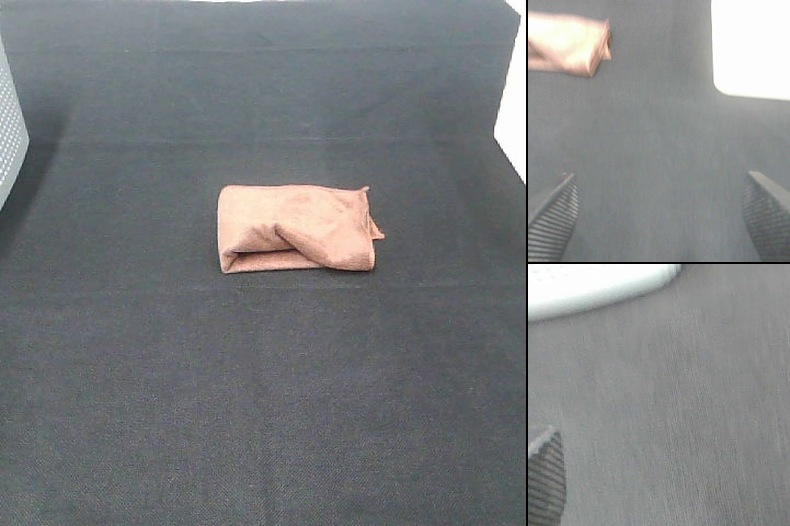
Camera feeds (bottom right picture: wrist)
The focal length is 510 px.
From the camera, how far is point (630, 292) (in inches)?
17.86

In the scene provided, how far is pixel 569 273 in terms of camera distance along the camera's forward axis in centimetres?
41.4

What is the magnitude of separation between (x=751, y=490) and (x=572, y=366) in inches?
7.37

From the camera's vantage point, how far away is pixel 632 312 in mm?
467

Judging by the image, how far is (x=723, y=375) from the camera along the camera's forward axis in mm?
415

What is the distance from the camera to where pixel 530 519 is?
0.111 meters

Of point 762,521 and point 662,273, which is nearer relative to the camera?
point 762,521

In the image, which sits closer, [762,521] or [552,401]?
[762,521]

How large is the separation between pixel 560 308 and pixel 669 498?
191 mm

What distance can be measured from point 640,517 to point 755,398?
12.0 centimetres

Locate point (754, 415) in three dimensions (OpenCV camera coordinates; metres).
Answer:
(0.073, 0.017, 0.392)

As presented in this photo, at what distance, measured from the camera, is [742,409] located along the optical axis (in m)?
0.397

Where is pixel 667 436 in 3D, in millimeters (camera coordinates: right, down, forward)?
(7, 31, 401)

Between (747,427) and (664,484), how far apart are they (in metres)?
0.073

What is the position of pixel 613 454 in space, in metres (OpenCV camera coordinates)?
(-0.033, 0.043, 0.404)

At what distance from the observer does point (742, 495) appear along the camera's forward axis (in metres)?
0.366

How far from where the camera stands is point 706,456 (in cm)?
38.6

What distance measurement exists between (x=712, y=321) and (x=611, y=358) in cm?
9.3

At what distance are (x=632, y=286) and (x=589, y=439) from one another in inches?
5.27

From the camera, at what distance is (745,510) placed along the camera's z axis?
0.360 metres
